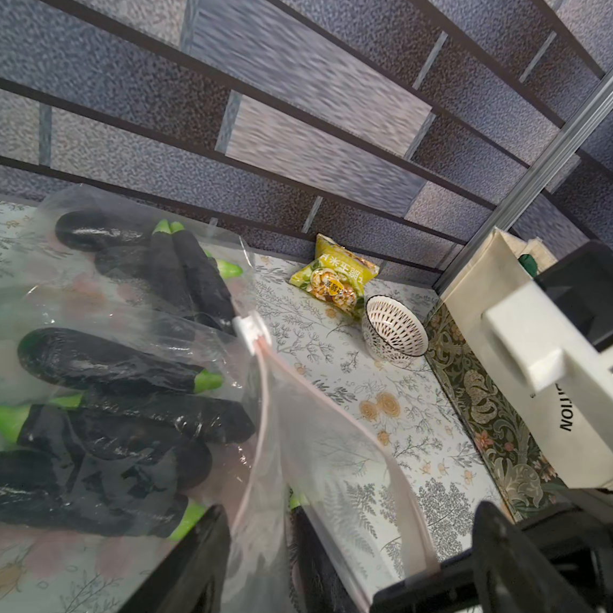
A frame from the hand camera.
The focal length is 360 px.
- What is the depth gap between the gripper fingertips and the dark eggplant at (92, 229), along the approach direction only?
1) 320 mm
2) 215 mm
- 1) 320 mm
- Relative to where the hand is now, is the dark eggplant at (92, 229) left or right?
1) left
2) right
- 1) left
